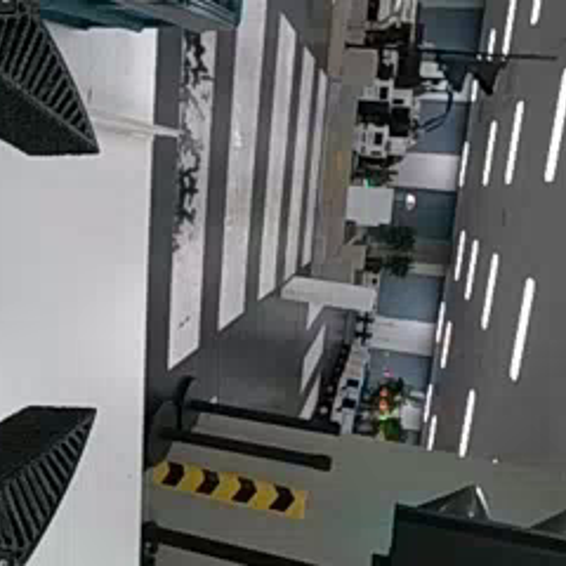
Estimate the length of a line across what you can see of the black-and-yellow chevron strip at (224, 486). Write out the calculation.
Real size ≈ 77.5 cm
Opposite edges: (154, 469), (305, 507)
Size in pixels = √((305 - 154)² + (507 - 469)²) = 156 px
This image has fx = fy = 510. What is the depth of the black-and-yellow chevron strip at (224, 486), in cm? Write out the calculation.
Depth = focal length × real size / size in pixels = 510 × 77.5 / 156 = 253.4 cm
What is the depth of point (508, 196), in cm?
797.8
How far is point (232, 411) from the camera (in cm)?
289.1
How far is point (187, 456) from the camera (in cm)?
267.3
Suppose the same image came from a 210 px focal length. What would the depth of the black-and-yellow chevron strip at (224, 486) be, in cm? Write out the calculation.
Depth = focal length × real size / size in pixels = 210 × 77.5 / 156 = 104.3 cm
